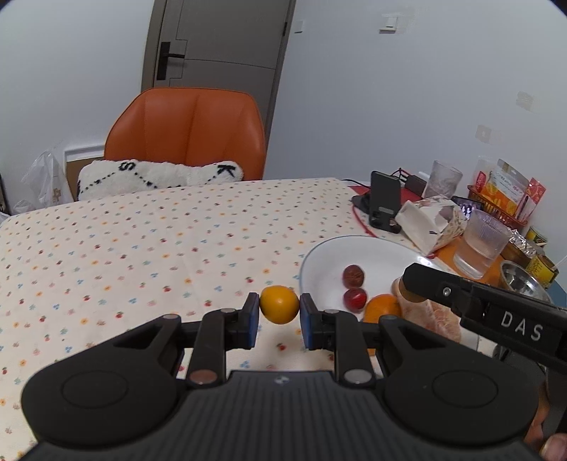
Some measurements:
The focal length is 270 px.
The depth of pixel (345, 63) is 106.7 centimetres.
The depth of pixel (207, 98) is 68.1 centimetres.
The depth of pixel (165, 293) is 23.9 centimetres.
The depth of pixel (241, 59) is 135.9 centimetres.
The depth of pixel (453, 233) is 39.7 centimetres.
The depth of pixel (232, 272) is 28.3 centimetres.
